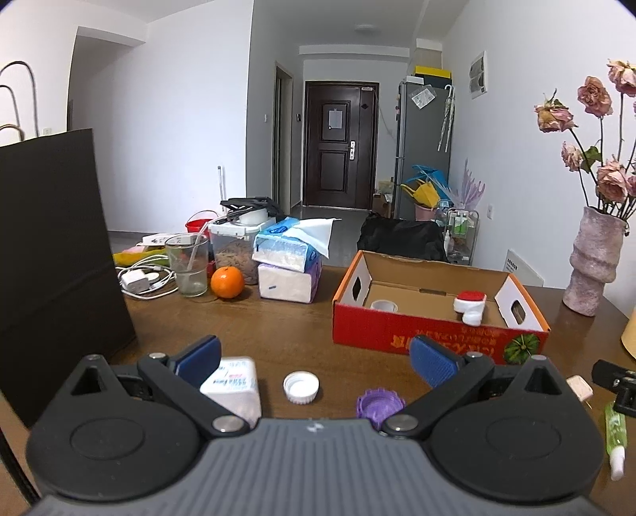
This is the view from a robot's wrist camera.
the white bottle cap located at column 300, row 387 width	4.3 centimeters
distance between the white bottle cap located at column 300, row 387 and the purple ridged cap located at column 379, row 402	9.3 centimeters
